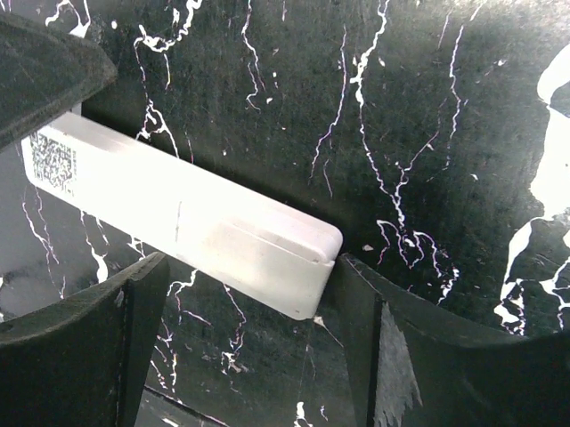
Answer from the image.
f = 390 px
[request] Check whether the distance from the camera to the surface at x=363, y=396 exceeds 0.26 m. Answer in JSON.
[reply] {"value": false}
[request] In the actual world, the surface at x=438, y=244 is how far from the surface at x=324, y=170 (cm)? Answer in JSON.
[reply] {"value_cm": 4.7}
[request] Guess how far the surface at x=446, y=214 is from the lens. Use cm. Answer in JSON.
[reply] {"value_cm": 13.1}
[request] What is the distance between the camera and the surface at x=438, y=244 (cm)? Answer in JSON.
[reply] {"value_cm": 13.6}
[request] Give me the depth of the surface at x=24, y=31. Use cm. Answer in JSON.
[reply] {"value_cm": 10.7}
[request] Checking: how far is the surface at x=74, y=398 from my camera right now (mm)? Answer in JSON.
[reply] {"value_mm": 77}
